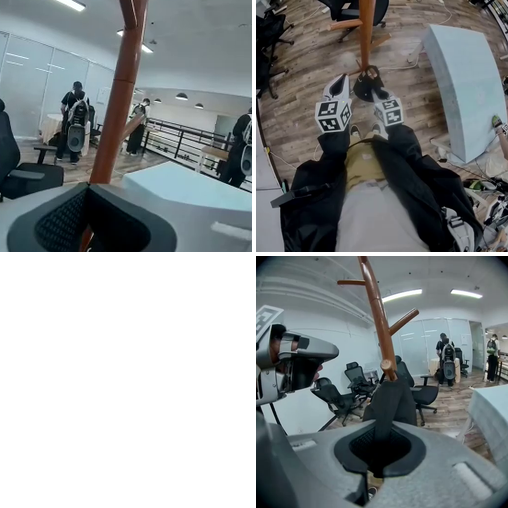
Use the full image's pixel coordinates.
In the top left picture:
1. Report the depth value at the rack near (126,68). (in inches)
7.3 inches
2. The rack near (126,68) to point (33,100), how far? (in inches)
133.1 inches
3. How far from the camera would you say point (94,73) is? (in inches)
153.7 inches
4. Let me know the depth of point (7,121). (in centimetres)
103.9 centimetres
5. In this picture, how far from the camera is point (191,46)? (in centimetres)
404.9 centimetres
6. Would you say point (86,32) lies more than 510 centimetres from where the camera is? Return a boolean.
False
